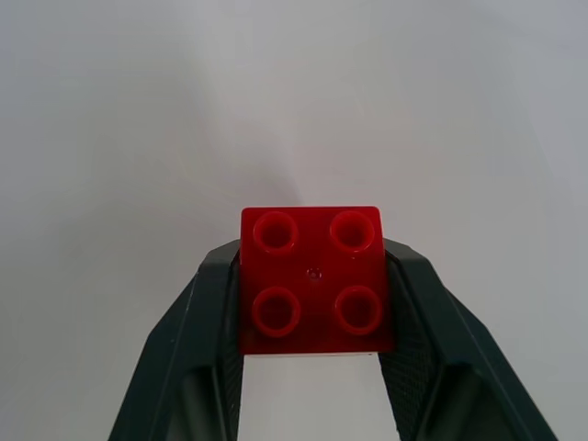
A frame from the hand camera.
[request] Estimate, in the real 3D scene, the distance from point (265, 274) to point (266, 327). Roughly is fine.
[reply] About 1 centimeter.
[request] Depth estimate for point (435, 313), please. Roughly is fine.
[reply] About 6 centimeters.
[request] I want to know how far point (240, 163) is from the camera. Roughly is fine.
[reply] About 15 centimeters.
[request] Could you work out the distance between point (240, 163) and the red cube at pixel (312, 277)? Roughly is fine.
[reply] About 9 centimeters.
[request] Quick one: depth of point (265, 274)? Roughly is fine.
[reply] About 8 centimeters.
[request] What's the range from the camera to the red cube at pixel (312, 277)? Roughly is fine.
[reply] About 8 centimeters.
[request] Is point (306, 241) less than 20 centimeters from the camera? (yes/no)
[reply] Yes.
